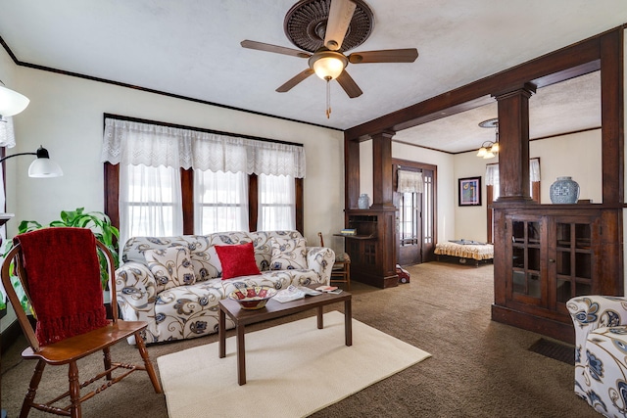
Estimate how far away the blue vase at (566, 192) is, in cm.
258.6
